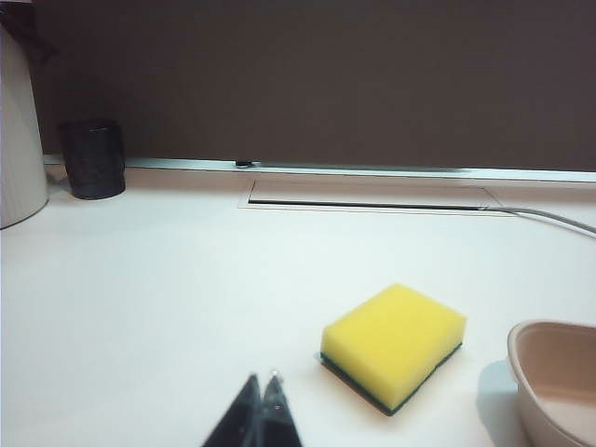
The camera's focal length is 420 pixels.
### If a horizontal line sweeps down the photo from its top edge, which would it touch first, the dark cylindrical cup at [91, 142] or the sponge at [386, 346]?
the dark cylindrical cup

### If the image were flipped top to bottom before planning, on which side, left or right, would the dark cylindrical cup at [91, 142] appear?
left

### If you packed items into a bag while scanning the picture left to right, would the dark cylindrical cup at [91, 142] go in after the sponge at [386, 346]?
no

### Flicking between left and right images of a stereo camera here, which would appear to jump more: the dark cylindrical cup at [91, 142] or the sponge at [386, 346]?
the sponge

